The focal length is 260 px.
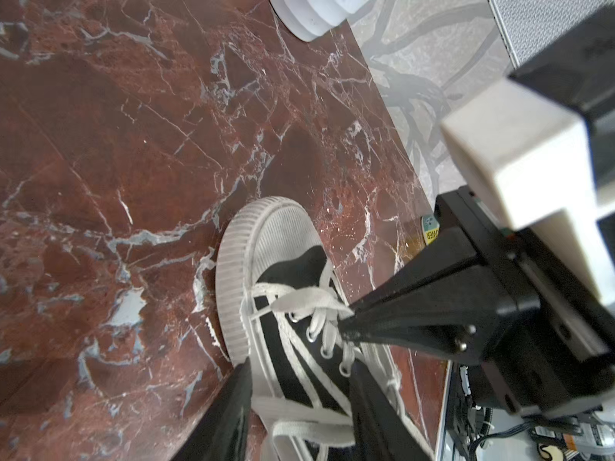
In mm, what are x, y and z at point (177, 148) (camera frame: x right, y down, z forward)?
(-95, -56, 185)

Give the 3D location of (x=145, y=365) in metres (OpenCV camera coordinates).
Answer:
(-0.088, 0.068, 0.138)

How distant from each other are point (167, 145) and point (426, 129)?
1.903 feet

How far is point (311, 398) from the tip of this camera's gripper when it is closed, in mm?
69

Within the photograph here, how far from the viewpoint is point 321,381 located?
0.156m

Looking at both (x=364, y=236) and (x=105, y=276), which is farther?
(x=364, y=236)

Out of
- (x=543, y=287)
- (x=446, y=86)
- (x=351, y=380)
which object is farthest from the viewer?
(x=446, y=86)

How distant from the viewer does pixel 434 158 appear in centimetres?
61.4

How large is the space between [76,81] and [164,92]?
52mm

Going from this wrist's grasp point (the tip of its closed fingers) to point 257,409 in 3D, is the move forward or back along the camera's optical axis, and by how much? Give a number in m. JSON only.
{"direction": "forward", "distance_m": 0.055}

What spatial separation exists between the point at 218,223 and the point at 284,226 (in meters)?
0.051

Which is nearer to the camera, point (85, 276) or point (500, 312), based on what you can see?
point (500, 312)

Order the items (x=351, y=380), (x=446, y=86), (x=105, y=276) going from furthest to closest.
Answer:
(x=446, y=86) → (x=105, y=276) → (x=351, y=380)

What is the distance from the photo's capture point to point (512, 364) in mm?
133

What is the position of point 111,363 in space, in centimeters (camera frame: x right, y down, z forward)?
(-9.9, 6.3, 12.8)

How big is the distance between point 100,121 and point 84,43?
0.051 meters

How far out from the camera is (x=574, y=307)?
4.16 inches

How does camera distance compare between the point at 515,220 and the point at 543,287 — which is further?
the point at 543,287

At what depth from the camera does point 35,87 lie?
135 mm

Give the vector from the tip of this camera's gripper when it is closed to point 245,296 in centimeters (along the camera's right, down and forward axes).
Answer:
(-3.5, -1.3, 6.3)

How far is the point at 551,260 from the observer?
11.4 cm

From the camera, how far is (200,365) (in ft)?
0.518

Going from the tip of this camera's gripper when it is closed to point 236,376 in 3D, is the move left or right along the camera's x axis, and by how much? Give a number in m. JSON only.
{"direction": "left", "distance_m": 0.020}

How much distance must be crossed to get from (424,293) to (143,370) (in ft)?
0.496

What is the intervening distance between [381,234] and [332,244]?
11.9cm

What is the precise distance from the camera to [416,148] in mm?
624

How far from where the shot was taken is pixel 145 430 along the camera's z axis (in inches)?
5.17
